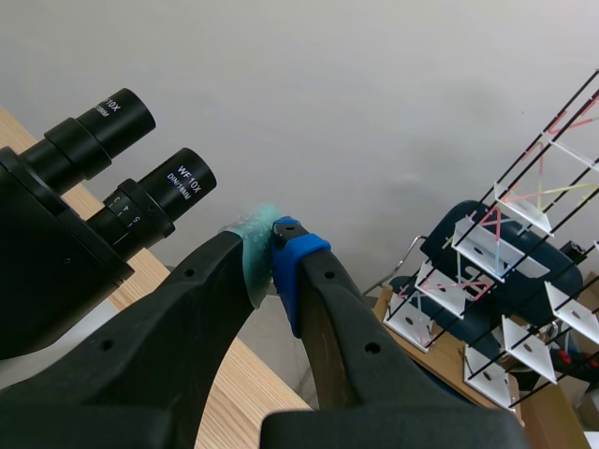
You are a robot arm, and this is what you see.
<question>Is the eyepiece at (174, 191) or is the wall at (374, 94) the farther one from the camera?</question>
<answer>the wall</answer>
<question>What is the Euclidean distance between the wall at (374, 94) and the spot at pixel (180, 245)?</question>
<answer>~0.90 m</answer>
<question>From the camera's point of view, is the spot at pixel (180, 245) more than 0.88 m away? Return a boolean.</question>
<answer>true</answer>
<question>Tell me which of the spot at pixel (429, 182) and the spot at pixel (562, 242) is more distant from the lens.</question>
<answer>the spot at pixel (562, 242)</answer>
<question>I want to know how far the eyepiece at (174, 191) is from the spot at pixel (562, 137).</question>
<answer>~1.45 m</answer>
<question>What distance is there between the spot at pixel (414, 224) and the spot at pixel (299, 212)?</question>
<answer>~0.46 m</answer>
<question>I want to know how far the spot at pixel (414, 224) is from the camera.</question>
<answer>~1.44 m</answer>
